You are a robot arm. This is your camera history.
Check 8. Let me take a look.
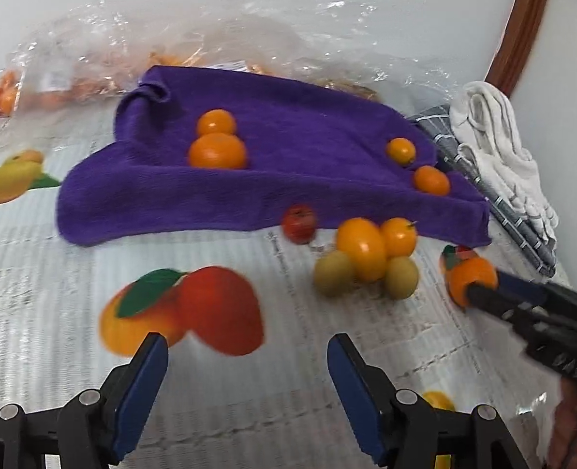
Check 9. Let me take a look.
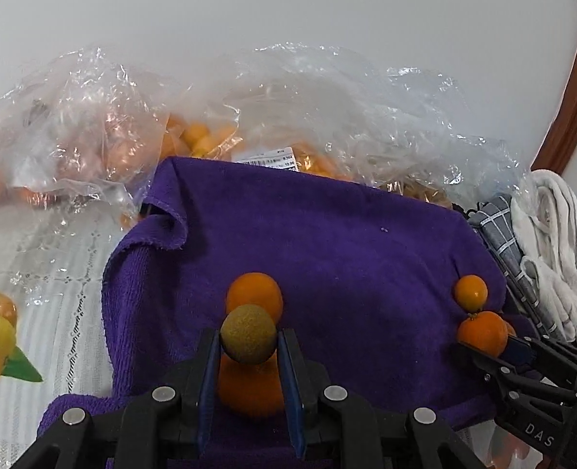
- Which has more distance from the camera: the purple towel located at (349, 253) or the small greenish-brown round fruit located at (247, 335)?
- The purple towel
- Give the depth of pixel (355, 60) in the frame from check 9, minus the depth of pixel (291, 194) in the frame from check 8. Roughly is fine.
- 9 cm
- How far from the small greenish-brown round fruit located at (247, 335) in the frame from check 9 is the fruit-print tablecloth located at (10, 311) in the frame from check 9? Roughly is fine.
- 15 cm
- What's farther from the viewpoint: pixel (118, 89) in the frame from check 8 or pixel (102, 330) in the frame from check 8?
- Pixel (118, 89) in the frame from check 8
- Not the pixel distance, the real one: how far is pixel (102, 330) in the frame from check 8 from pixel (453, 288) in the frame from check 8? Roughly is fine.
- 23 cm
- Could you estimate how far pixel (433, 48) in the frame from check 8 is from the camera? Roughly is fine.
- 47 cm
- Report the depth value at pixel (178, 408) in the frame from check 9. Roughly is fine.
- 7 cm
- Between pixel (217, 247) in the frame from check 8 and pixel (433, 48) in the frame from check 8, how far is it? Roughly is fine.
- 60 cm
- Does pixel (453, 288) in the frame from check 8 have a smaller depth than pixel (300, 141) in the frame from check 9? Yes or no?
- Yes
